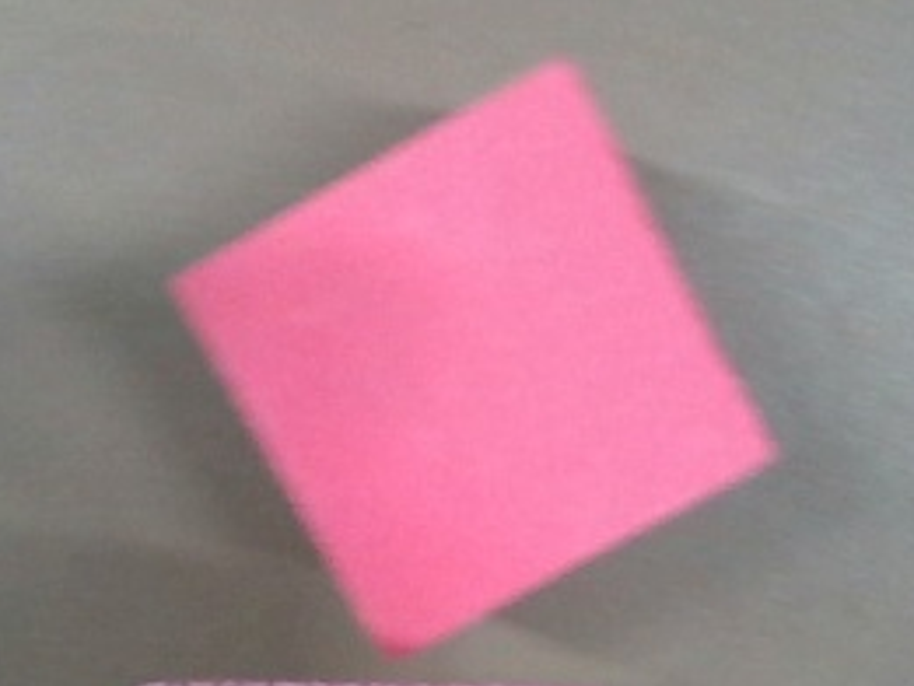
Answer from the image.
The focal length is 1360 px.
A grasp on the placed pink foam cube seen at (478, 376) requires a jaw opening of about 0.059 m.
